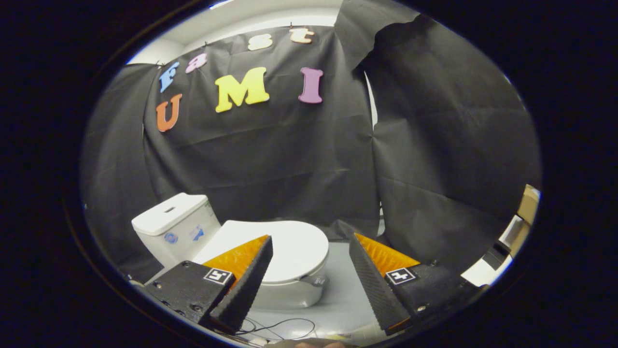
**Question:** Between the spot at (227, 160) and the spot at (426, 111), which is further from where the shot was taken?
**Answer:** It would be the spot at (227, 160).

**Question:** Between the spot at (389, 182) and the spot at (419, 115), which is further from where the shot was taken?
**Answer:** It would be the spot at (389, 182).

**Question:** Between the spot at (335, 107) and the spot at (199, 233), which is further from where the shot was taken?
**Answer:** It would be the spot at (335, 107).

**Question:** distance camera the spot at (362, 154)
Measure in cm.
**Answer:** 96.8 cm from the camera.

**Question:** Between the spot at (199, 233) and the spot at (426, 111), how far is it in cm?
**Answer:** Somewhere around 104.3 cm.

